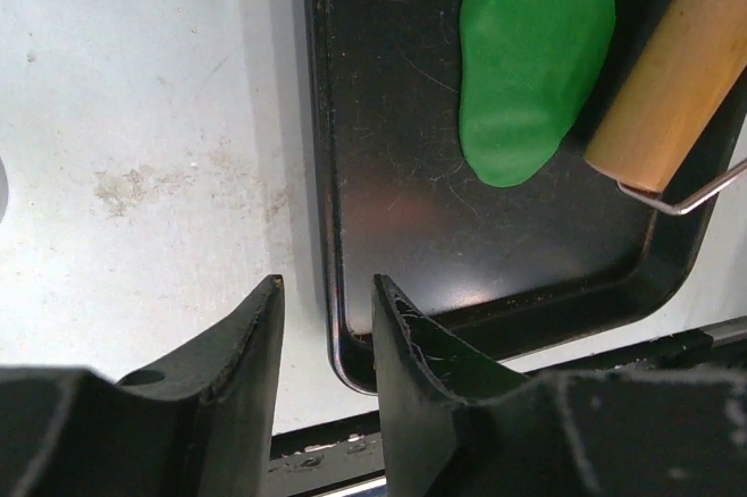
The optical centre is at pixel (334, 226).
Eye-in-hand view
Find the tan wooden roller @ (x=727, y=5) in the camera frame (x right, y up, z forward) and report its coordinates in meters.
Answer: (0.163, 0.092, 0.201)
